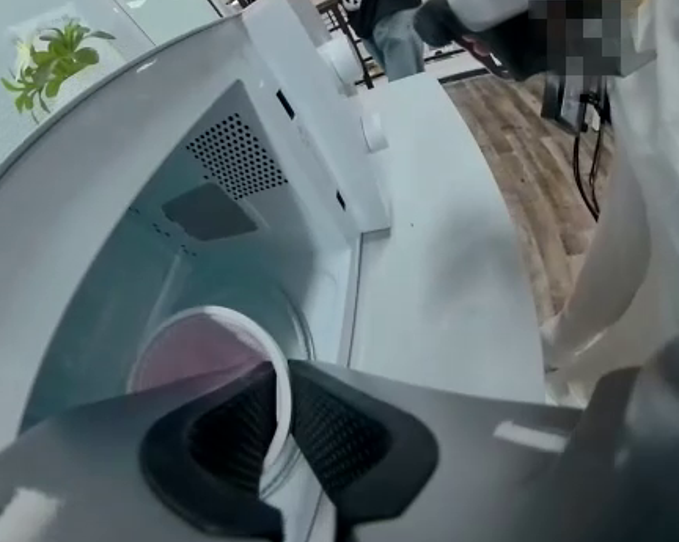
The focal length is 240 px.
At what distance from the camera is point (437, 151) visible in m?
0.32

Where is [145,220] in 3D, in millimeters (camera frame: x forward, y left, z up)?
(231, 243, 61)

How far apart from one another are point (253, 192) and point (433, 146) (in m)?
0.29

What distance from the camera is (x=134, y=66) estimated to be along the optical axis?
0.04 metres

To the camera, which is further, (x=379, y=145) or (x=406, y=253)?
(x=406, y=253)

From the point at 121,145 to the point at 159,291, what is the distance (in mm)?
304

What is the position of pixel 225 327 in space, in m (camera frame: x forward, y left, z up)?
(0.108, 0.056, -0.030)

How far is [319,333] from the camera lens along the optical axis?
0.683 ft

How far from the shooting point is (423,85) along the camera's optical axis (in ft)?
1.40

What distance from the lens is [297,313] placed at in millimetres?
225

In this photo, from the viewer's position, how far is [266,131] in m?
0.13

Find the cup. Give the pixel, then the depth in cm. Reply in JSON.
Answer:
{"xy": [195, 355], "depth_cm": 10.8}

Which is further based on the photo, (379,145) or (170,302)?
(170,302)

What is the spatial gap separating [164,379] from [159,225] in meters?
0.23

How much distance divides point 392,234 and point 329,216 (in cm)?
10.9

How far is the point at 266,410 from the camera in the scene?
9.5 cm

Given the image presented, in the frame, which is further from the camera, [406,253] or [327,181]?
[406,253]

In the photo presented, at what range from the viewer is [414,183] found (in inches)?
12.34
